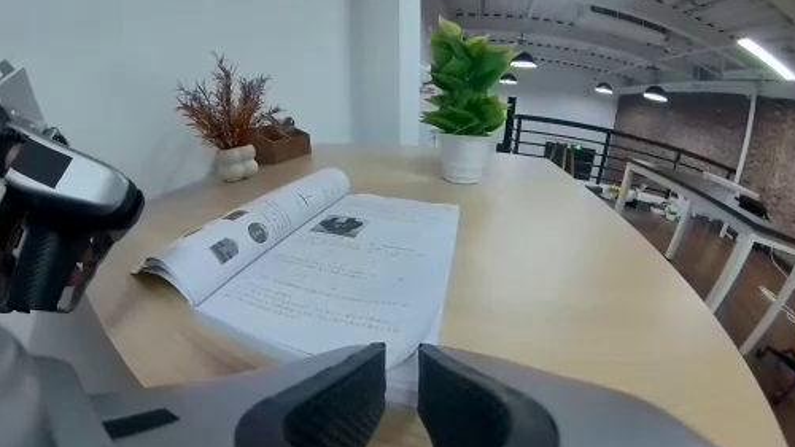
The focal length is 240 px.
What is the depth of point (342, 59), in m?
1.139
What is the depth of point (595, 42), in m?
2.955
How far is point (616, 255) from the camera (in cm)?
23.6
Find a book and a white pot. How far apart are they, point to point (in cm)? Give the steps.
Book: at (312, 268), depth ≈ 19.8 cm
White pot: at (463, 155), depth ≈ 43.1 cm
Offset in the image plane ≈ 25.6 cm
Depth offset = 43.1 - 19.8 = 23.3 cm
Straight-line distance = √(offset in the image plane² + depth offset²) = √(25.6² + 23.3²) = 34.6 cm
